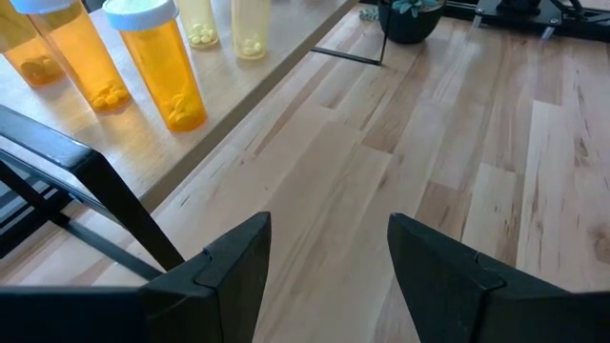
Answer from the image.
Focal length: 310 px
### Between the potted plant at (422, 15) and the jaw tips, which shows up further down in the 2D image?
The jaw tips

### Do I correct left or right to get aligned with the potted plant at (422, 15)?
Right

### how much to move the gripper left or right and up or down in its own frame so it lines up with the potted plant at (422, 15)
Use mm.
Right: 157 mm, up: 120 mm

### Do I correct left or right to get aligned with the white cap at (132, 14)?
Left

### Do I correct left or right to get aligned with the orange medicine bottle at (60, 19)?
Left

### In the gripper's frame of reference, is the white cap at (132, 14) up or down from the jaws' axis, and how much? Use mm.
Up: 75 mm

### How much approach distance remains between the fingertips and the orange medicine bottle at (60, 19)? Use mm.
69 mm

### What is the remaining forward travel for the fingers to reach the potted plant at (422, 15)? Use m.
0.403 m

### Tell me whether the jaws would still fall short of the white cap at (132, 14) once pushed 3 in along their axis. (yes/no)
No

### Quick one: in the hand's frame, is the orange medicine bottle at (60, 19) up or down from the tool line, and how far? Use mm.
Up: 75 mm

